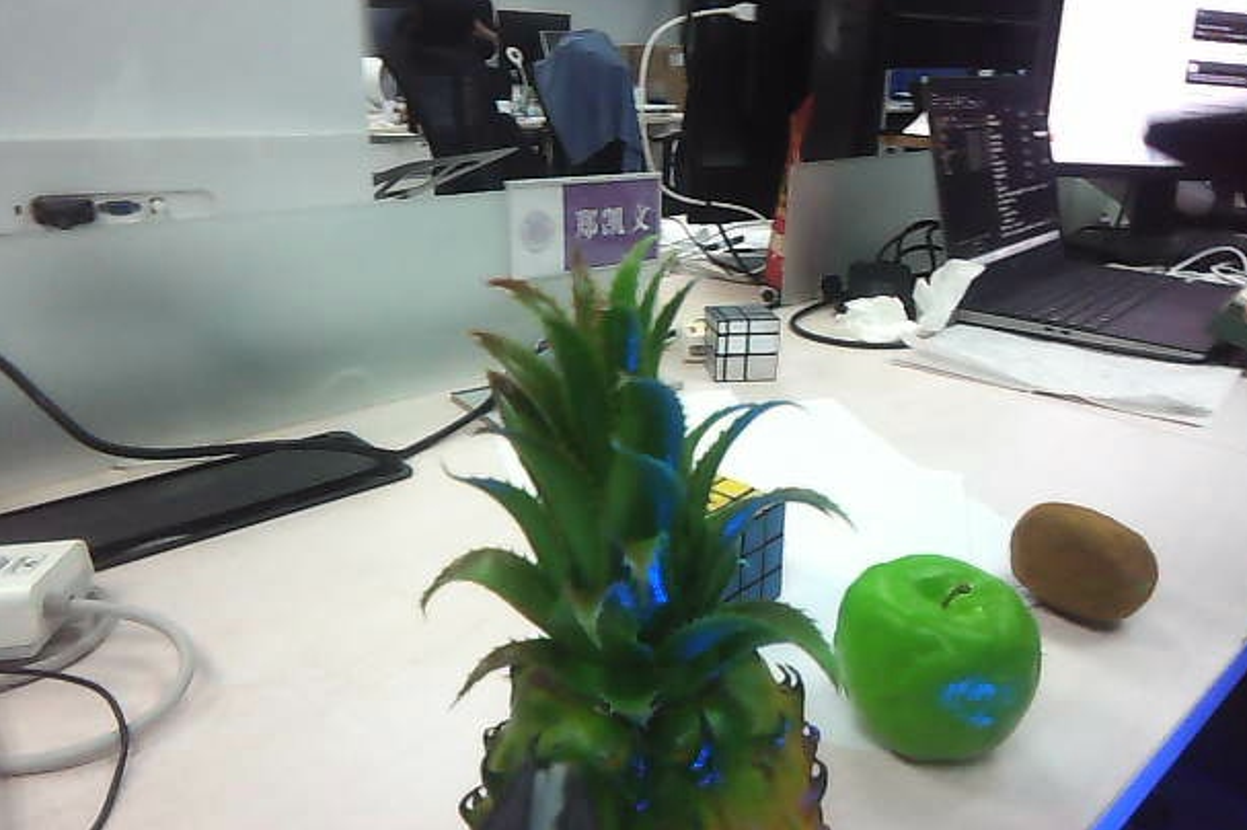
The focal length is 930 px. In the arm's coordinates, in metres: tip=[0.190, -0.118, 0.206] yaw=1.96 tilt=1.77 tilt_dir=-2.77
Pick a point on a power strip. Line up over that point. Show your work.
Power strip: pixel (15, 584)
Where the gripper would land: below the image
Offset right in the image ≈ -0.273 m
Offset up in the image ≈ 0.293 m
Image right, in the arm's axes = (cos(yaw), sin(yaw)) = (cos(1.96), sin(1.96)) = (-0.379, 0.925)
Image up, in the arm's axes = (-sin(yaw), cos(yaw)) = (-0.925, -0.379)
Move = offset right * image right + offset up * image up = -0.273 * (-0.379, 0.925) + 0.293 * (-0.925, -0.379) = (-0.168, -0.364) m
Target = tip + move = (0.190, -0.118) + (-0.168, -0.364) = (0.022, -0.482) m
Distance to move = sqrt((-0.168)^2 + (-0.364)^2) = 0.401 m
Lined up before moving (within 0.02 m)? 0.401 >= 0.02, so no
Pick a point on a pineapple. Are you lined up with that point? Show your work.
Pineapple: pixel (646, 687)
Where the gripper would land: below the image
Offset right in the image ≈ 0.009 m
Offset up in the image ≈ 0.096 m
Image right, in the arm's axes = (cos(yaw), sin(yaw)) = (cos(1.96), sin(1.96)) = (-0.379, 0.925)
Image up, in the arm's axes = (-sin(yaw), cos(yaw)) = (-0.925, -0.379)
Move = offset right * image right + offset up * image up = 0.009 * (-0.379, 0.925) + 0.096 * (-0.925, -0.379) = (-0.092, -0.028) m
Target = tip + move = (0.190, -0.118) + (-0.092, -0.028) = (0.098, -0.146) m
Distance to move = sqrt((-0.092)^2 + (-0.028)^2) = 0.096 m
Lined up (within 0.02 m)? 0.096 >= 0.02, so no
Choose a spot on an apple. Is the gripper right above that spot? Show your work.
Apple: pixel (937, 642)
Where the gripper would land: below the image
Offset right in the image ≈ 0.116 m
Offset up in the image ≈ 0.232 m
Image right, in the arm's axes = (cos(yaw), sin(yaw)) = (cos(1.96), sin(1.96)) = (-0.379, 0.925)
Image up, in the arm's axes = (-sin(yaw), cos(yaw)) = (-0.925, -0.379)
Move = offset right * image right + offset up * image up = 0.116 * (-0.379, 0.925) + 0.232 * (-0.925, -0.379) = (-0.259, 0.019) m
Target = tip + move = (0.190, -0.118) + (-0.259, 0.019) = (-0.069, -0.099) m
Distance to move = sqrt((-0.259)^2 + 0.019^2) = 0.260 m
Lined up (within 0.02 m)? 0.260 >= 0.02, so no
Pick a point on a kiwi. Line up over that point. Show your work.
Kiwi: pixel (1087, 568)
Where the gripper would land: below the image
Offset right in the image ≈ 0.224 m
Offset up in the image ≈ 0.340 m
Image right, in the arm's axes = (cos(yaw), sin(yaw)) = (cos(1.96), sin(1.96)) = (-0.379, 0.925)
Image up, in the arm's axes = (-sin(yaw), cos(yaw)) = (-0.925, -0.379)
Move = offset right * image right + offset up * image up = 0.224 * (-0.379, 0.925) + 0.340 * (-0.925, -0.379) = (-0.399, 0.078) m
Target = tip + move = (0.190, -0.118) + (-0.399, 0.078) = (-0.209, -0.040) m
Distance to move = sqrt((-0.399)^2 + 0.078^2) = 0.407 m
Lined up before moving (within 0.02 m)? 0.407 >= 0.02, so no
